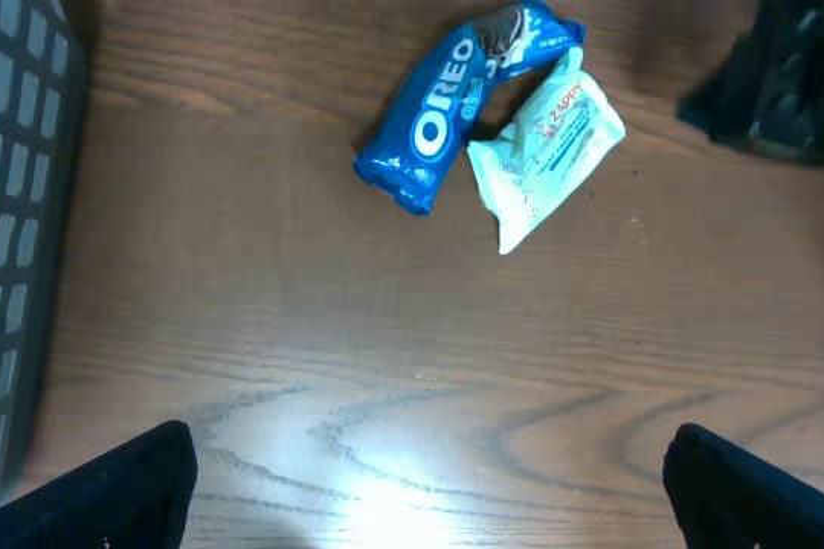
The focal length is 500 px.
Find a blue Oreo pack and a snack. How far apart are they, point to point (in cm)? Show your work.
Blue Oreo pack: at (518, 38), depth ≈ 31.8 cm
Snack: at (534, 165), depth ≈ 31.9 cm
Offset in the image plane ≈ 8.2 cm
Depth offset = 31.9 - 31.8 = 0.1 cm
Total distance = √(offset in the image plane² + depth offset²) = √(8.2² + 0.1²) = 8.2 cm
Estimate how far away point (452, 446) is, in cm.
35.4
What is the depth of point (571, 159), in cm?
32.8
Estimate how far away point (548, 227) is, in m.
0.365
